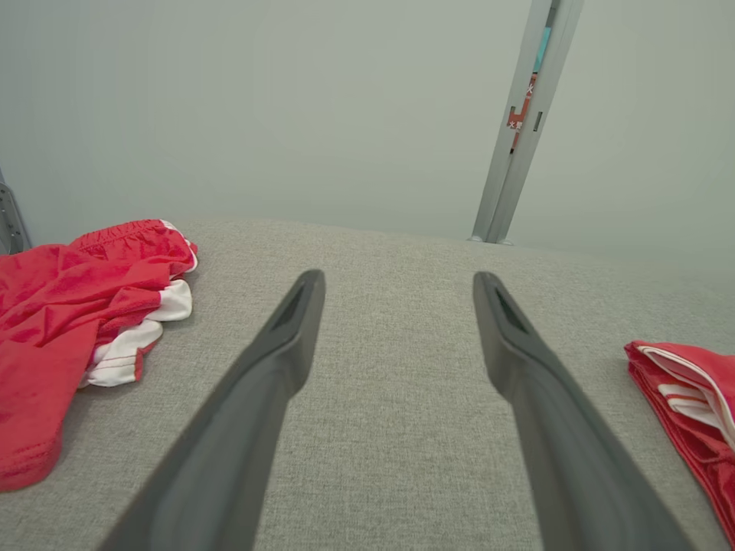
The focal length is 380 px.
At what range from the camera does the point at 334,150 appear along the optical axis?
0.699m

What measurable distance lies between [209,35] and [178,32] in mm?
52

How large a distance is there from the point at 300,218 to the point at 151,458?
613mm

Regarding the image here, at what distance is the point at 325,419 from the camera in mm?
226

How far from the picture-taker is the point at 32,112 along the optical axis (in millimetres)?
682

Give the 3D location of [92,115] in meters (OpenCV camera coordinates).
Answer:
(-0.505, -0.293, 0.682)

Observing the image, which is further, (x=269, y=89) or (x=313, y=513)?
(x=269, y=89)

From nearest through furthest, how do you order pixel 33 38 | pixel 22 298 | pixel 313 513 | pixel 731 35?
pixel 313 513
pixel 22 298
pixel 731 35
pixel 33 38

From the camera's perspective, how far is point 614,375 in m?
0.273

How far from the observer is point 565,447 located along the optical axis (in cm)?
6.0

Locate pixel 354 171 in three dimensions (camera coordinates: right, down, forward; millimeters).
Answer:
(-26, -202, 718)

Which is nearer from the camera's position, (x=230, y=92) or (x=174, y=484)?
(x=174, y=484)

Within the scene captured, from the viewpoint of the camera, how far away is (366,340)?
281 mm

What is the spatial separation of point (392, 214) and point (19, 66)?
71.6cm

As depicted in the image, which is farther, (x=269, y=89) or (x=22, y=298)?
(x=269, y=89)

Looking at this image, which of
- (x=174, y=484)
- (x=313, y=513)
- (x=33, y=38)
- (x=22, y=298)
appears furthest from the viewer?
(x=33, y=38)

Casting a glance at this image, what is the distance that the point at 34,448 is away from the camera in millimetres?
185

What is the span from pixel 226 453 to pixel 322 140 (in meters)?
0.690

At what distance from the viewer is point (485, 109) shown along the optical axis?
25.46 inches

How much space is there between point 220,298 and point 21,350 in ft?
0.417

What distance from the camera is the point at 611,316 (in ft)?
1.106

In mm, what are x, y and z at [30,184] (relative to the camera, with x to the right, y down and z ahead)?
(-684, -186, 757)

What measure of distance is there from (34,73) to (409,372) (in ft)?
2.763
